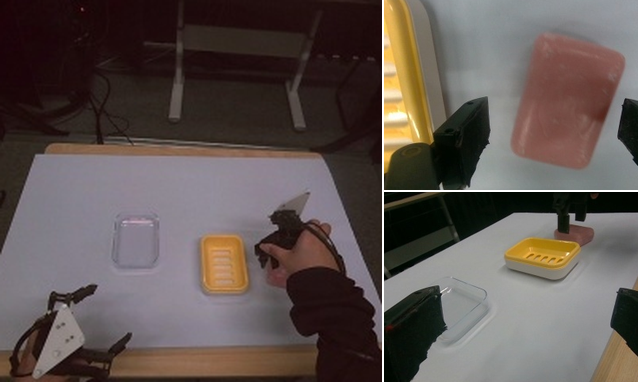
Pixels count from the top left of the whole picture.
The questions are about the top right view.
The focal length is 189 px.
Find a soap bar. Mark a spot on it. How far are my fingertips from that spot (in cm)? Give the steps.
Where the fingertips would meet: pixel (550, 112), depth ≈ 11.2 cm
Soap bar: pixel (568, 100), depth ≈ 10.6 cm
Ahead = object depth - fingertip depth = 10.6 - 11.2 = -0.6 cm
Right of the fingertips ≈ 1.0 cm
Down from the fingertips ≈ -0.7 cm
Distance = sqrt(ahead^2 + right^2 + down^2) = sqrt((-0.6)^2 + 1.0^2 + (-0.7)^2) = 1.4 cm
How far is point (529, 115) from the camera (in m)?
0.109
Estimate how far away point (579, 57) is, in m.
0.100
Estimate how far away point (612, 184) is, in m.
0.159
